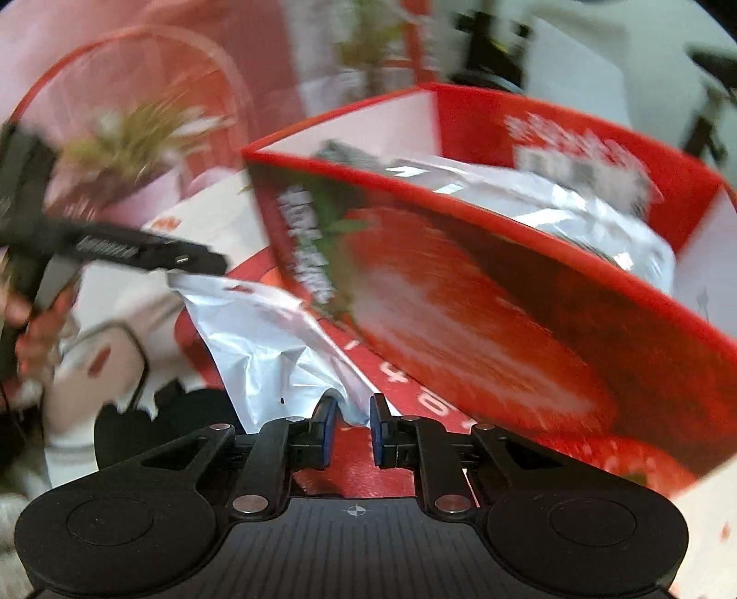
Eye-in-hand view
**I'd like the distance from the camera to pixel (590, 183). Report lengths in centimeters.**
Somewhere near 22.7 centimeters.

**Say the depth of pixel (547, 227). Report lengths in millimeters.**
Somewhere near 191 millimeters.

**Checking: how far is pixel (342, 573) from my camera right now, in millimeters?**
It's about 44 millimeters away.

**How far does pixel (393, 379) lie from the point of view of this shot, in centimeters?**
Roughly 21.5 centimeters from the viewpoint.

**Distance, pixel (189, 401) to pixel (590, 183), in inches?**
I get 14.2 inches.

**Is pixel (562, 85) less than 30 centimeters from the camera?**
nope

